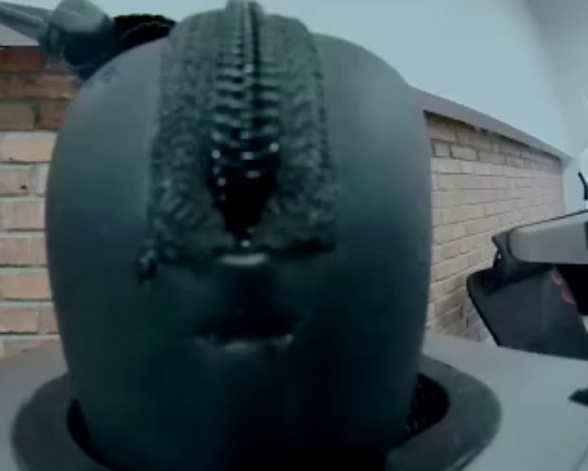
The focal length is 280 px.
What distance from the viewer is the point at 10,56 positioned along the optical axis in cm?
30.0

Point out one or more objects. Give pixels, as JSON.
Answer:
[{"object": "black toothed zip", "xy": [241, 116]}]

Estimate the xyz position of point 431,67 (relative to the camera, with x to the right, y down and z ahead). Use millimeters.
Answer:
(403, -453, 694)

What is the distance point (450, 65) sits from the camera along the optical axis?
2.473 feet

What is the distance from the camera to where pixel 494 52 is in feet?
3.21

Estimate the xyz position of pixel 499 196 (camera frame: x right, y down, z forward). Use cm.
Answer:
(97.3, -14.8, 123.0)

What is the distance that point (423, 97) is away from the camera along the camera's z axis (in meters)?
0.72

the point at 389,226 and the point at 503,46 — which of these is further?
the point at 503,46

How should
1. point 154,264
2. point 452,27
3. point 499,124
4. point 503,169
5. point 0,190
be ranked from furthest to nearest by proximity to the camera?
point 503,169 > point 499,124 > point 452,27 > point 0,190 > point 154,264

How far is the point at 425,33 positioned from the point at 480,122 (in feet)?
1.46

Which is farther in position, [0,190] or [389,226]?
[0,190]

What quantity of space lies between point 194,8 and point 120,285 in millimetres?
504

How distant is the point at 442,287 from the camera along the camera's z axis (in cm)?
95.3

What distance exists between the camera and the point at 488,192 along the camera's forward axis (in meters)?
1.16

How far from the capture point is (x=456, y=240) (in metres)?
0.99

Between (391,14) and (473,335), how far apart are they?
3.895 feet

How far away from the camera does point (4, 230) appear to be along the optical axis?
34.0cm

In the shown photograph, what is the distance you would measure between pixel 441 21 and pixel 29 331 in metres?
1.33
